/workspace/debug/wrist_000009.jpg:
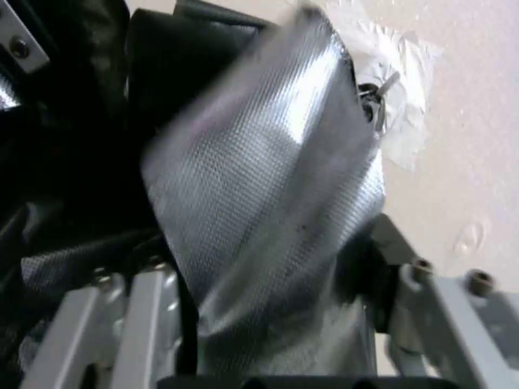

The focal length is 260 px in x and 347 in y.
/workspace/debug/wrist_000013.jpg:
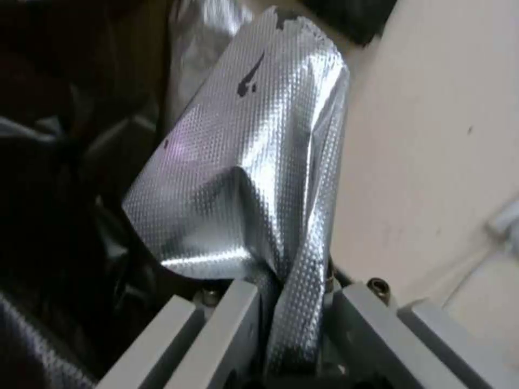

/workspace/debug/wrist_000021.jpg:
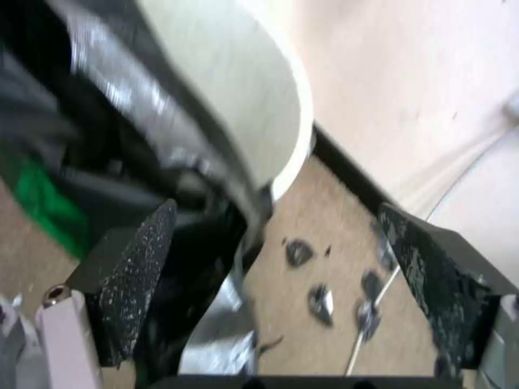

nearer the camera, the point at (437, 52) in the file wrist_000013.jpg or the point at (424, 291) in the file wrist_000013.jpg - The point at (437, 52) in the file wrist_000013.jpg
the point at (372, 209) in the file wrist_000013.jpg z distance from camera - 50.8 cm
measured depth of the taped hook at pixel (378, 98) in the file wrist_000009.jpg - 26.8 cm
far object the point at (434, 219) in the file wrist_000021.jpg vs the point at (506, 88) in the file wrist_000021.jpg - The point at (434, 219) in the file wrist_000021.jpg
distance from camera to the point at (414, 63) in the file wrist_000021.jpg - 46.2 cm
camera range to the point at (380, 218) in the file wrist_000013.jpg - 50.9 cm
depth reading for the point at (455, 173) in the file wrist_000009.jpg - 27.7 cm
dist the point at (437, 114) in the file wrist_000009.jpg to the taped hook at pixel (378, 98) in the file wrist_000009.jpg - 6.7 cm
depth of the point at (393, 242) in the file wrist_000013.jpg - 51.9 cm
